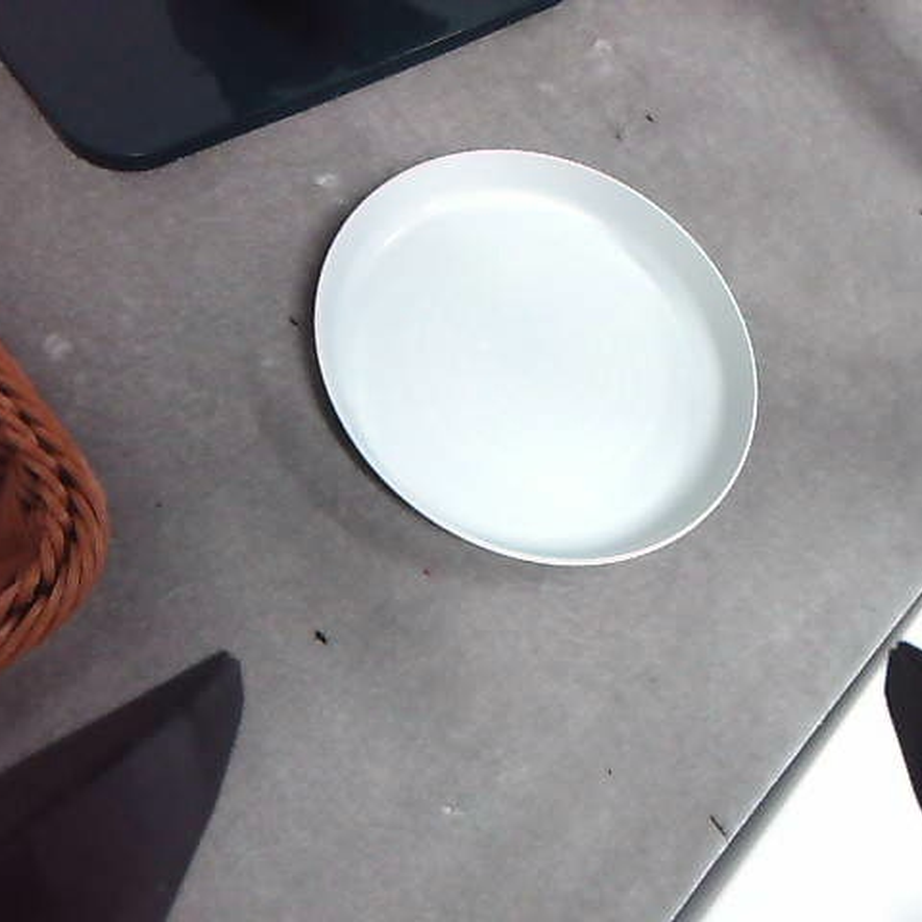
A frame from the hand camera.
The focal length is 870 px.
[request] Would the plate go between two walls 30 centimetres apart?
[reply] Yes.
[request] I need to know which of the basket and the plate is farther from the camera.
[reply] plate
